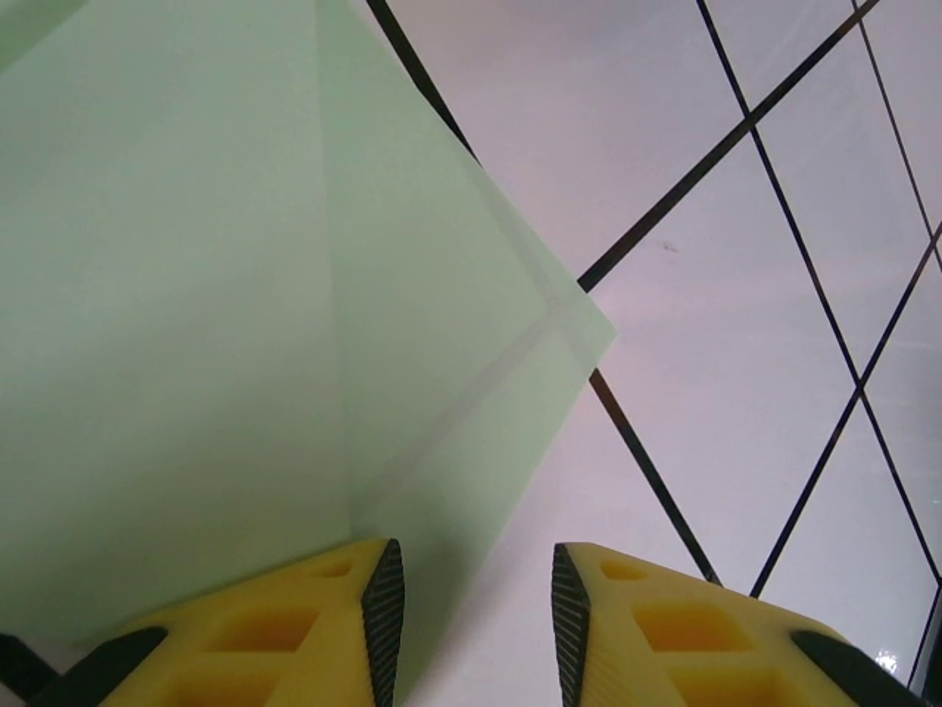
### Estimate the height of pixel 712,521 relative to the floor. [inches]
0 inches

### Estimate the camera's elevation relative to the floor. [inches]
4 inches

